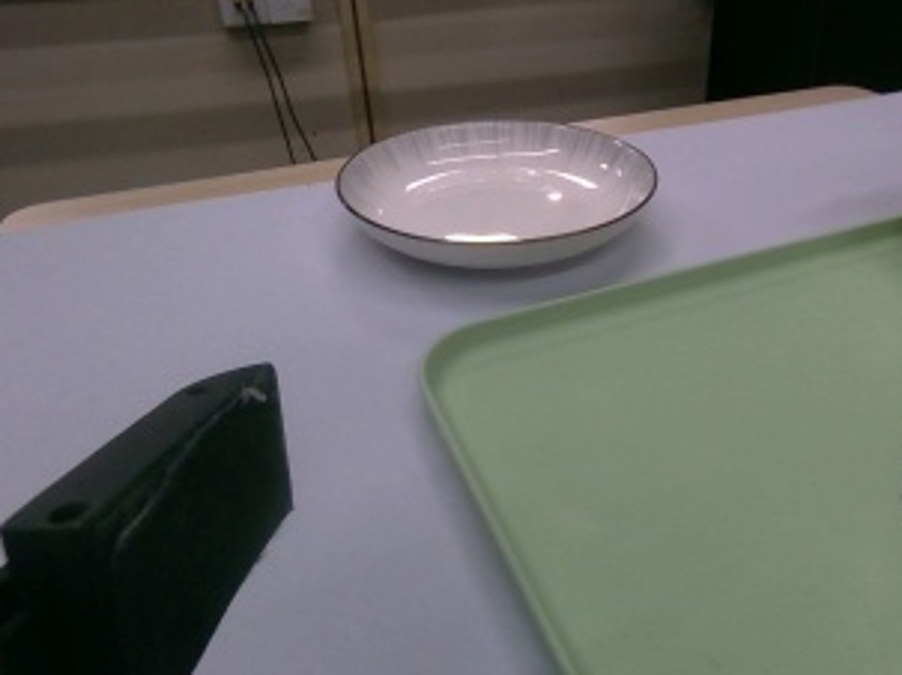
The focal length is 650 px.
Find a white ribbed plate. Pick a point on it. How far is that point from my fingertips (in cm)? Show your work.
Where the fingertips would meet: at (584, 386), depth ≈ 11.4 cm
White ribbed plate: at (494, 186), depth ≈ 41.6 cm
Forward = object depth − fingertip depth = 41.6 − 11.4 = 30.2 cm
Right of the fingertips ≈ -3.2 cm
Down from the fingertips ≈ -10.8 cm
Straight-line distance = √(forward² + right² + down²) = √(30.2² + (-3.2)² + (-10.8)²) = 32.2 cm
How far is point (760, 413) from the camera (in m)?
0.251
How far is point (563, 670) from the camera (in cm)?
16.1
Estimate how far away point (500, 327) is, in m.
0.282
